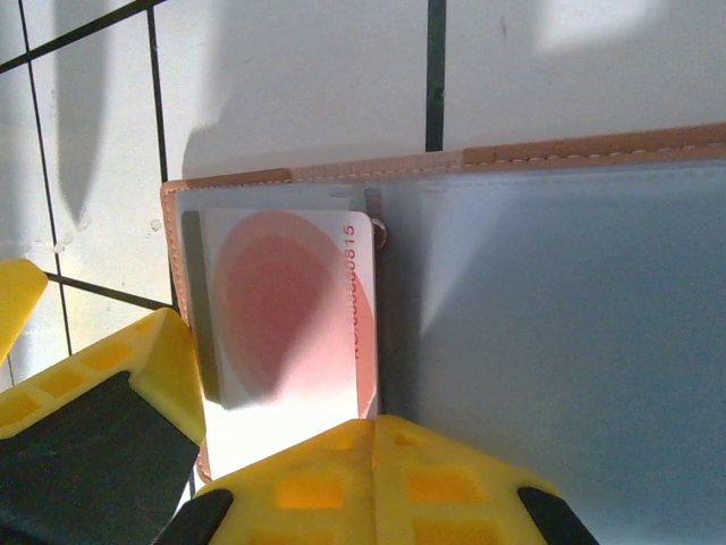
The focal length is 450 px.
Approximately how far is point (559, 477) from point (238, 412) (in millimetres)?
87

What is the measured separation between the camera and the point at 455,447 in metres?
0.075

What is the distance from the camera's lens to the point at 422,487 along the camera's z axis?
0.070 m

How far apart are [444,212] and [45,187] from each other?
20.8 cm

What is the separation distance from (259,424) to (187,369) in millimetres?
27

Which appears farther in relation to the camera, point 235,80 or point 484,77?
point 235,80

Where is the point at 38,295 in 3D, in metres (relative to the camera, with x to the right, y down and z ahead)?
(-0.143, 0.008, 0.196)

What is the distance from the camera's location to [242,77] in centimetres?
11.9

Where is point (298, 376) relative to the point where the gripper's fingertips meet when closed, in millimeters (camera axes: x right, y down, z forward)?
(-18, -10, 18)

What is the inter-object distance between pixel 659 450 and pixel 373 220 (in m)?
0.062

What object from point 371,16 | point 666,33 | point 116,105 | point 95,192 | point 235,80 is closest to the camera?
point 666,33

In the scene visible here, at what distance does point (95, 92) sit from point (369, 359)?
15.1 centimetres

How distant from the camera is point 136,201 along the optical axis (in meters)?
0.161

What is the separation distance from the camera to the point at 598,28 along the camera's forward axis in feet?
0.230

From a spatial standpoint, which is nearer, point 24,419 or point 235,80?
point 24,419

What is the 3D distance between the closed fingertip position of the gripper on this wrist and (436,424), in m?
0.014

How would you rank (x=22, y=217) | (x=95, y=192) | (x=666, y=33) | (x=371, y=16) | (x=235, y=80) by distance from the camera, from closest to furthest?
(x=666, y=33) < (x=371, y=16) < (x=235, y=80) < (x=95, y=192) < (x=22, y=217)

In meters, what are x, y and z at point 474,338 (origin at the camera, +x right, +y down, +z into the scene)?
(0.021, 0.012, 0.085)

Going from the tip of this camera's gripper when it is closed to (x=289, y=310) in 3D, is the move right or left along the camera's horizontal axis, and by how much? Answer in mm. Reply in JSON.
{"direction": "left", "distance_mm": 20}

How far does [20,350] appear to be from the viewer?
270 millimetres

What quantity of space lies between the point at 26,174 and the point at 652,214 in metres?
0.263

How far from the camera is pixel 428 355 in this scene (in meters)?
0.093

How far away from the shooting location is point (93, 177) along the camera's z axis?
0.585ft

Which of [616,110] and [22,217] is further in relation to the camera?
[22,217]

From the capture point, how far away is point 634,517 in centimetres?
7.3

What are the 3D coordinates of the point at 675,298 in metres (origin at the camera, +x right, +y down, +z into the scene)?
(0.045, 0.003, 0.064)

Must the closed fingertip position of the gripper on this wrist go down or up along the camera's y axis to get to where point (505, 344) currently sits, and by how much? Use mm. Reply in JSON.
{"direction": "up", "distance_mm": 22}
